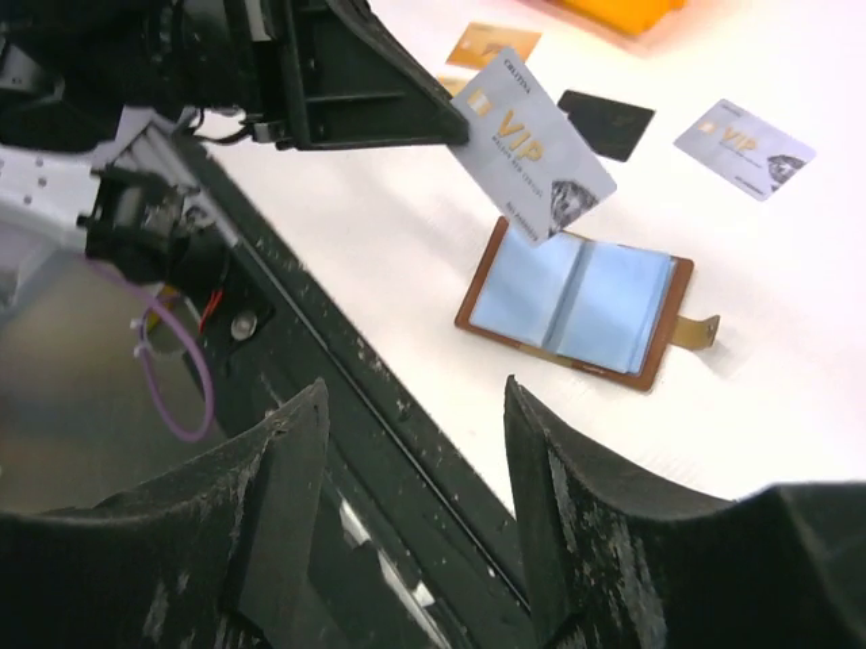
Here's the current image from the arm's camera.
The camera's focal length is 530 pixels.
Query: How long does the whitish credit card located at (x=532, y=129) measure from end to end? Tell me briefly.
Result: About 3.3 inches, I think.
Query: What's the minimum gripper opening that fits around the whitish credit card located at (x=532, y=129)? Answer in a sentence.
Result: It measures about 2.1 inches.
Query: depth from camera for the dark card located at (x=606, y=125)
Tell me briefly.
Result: Approximately 17.8 inches.
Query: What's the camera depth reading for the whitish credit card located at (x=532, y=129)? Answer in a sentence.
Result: I'd estimate 10.0 inches.
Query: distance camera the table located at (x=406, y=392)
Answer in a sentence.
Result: I'd say 17.6 inches.
